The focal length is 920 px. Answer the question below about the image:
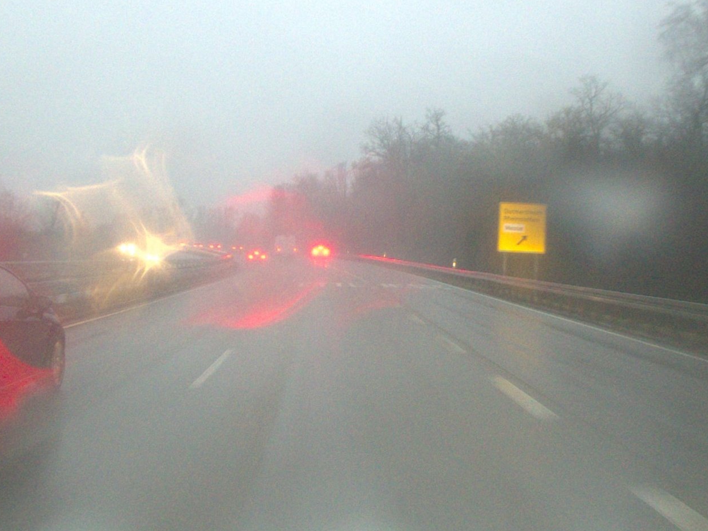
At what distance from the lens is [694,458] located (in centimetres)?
714

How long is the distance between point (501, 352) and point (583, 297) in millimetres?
4553

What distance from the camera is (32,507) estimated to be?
560 cm

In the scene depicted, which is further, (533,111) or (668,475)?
(533,111)

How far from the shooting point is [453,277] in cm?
4430

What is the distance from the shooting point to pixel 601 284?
43050 millimetres

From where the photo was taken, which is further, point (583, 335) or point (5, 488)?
point (583, 335)

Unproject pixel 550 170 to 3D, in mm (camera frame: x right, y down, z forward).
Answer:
(9345, -4281, 43426)

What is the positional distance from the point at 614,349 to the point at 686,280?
15.0m

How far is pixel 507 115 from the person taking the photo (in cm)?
4334

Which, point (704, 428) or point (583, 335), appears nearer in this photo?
point (704, 428)

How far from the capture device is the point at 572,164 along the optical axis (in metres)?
43.2

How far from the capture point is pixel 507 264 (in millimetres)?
43792

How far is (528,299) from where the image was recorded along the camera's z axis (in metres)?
43.7

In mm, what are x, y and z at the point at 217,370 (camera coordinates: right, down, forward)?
(-1785, 1319, 12008)

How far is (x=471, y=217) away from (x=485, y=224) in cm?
73

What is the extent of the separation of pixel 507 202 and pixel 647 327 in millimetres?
23029

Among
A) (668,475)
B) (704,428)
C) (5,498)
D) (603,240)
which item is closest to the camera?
(5,498)

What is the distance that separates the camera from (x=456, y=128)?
1721 inches

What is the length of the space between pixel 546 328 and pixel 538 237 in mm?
4163

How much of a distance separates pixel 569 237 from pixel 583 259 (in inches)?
47.2

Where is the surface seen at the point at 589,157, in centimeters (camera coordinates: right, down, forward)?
(1108, -483, 4299)

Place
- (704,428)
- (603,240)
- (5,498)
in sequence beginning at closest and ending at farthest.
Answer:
(5,498) < (704,428) < (603,240)
